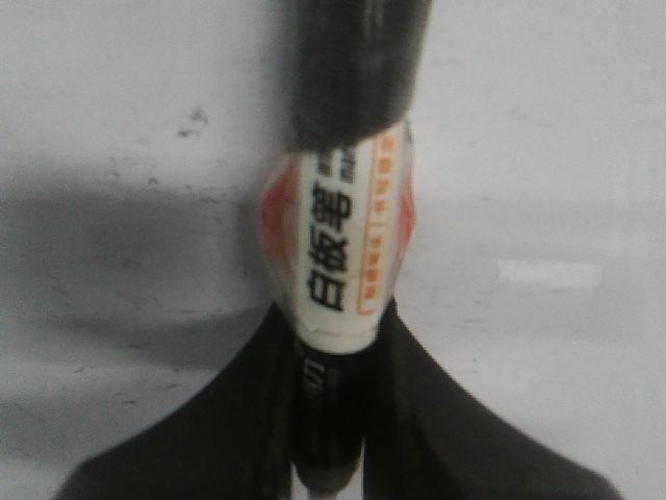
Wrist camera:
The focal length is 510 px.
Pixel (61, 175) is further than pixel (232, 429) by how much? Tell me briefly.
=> Around 34 millimetres, I think.
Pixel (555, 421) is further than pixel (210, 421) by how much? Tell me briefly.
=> Around 69 millimetres, I think.
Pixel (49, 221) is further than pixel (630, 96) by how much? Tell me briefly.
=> Around 22 millimetres, I think.
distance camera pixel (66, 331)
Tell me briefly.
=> Close to 131 millimetres.
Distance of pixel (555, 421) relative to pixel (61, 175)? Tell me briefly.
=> About 137 millimetres apart.
